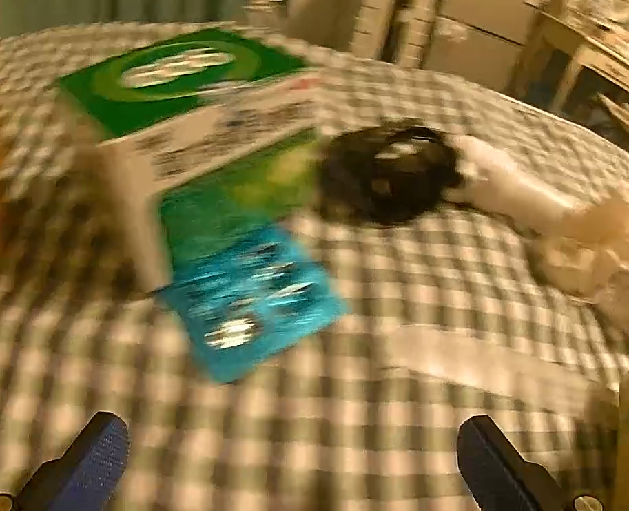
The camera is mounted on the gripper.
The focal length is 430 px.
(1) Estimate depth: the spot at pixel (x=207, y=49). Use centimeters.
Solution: 16.5
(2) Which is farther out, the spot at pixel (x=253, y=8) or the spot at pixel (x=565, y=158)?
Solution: spot at pixel (x=253, y=8)
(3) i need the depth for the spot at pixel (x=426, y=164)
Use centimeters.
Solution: 22.5
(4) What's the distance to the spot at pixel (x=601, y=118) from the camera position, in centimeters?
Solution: 127.3
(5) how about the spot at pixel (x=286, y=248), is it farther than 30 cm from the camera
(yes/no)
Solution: No.
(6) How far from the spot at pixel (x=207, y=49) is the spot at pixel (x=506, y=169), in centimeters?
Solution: 18.9
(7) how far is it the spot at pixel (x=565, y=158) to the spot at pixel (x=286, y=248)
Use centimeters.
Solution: 30.0
